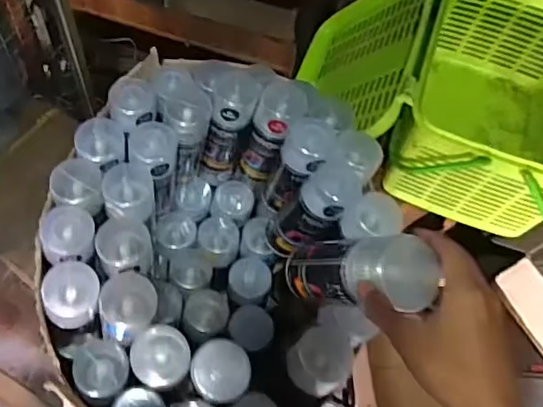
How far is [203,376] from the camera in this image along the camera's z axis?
0.608m

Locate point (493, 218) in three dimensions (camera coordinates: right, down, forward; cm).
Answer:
(38.4, 2.5, 103.6)

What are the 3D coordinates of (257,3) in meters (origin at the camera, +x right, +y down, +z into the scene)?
(-0.046, -0.611, 1.702)

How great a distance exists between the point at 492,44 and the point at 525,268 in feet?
1.587

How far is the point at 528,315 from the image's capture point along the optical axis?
132.0cm

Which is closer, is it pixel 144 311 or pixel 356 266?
pixel 356 266

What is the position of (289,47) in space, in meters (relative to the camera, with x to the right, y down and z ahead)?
(0.040, -0.372, 1.337)

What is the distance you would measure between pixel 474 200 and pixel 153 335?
2.059 ft

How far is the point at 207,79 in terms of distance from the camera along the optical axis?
0.838 m

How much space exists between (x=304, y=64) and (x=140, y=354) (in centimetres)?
84.4

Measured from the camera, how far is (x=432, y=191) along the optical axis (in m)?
1.025

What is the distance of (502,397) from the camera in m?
0.405

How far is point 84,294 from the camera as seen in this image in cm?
64.6

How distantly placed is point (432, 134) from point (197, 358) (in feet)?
1.626

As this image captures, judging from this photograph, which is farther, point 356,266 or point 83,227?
point 83,227

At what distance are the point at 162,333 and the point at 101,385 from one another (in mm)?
114

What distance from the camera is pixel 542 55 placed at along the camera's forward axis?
1.202 meters

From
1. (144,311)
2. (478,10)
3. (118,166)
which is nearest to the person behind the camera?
(144,311)

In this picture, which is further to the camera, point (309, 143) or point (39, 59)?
point (39, 59)

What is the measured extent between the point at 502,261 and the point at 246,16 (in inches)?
39.46

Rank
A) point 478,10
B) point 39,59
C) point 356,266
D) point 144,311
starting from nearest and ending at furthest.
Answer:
point 356,266 → point 144,311 → point 478,10 → point 39,59

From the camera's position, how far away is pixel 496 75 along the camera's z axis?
1.266 metres

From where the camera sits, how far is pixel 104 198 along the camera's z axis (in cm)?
68.7
